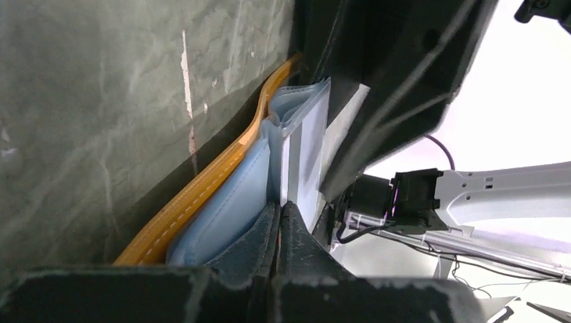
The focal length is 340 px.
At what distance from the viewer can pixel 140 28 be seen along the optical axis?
7.7 centimetres

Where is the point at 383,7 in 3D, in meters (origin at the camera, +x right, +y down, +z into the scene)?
(0.045, -0.070, 0.153)

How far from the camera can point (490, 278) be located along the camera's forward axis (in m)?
0.805

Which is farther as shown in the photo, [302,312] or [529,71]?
[529,71]

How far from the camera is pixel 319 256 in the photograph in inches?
3.36

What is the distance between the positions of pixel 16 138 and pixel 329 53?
0.401ft

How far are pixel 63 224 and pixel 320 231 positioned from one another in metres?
0.346

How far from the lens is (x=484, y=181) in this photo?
405 mm

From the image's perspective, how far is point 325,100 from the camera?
15.9cm

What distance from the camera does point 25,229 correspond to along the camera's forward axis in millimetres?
61

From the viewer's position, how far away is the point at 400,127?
177mm

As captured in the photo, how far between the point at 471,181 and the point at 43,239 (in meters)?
0.452

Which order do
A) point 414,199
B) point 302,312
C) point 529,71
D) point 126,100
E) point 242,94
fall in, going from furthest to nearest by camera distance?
point 529,71 → point 414,199 → point 242,94 → point 126,100 → point 302,312

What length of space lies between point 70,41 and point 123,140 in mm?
24

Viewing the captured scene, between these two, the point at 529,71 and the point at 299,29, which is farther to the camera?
the point at 529,71

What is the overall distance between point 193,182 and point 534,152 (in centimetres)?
78.1

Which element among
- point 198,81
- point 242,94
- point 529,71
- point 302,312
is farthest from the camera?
point 529,71

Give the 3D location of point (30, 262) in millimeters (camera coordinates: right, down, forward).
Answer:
(-47, 19, 64)

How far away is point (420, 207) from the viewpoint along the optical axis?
44.6cm

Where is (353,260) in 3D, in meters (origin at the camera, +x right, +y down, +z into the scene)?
(0.244, 0.350, 1.184)

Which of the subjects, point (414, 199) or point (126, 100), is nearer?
point (126, 100)

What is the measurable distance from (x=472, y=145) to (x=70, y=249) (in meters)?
0.776

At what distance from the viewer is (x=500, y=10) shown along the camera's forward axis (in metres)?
0.580
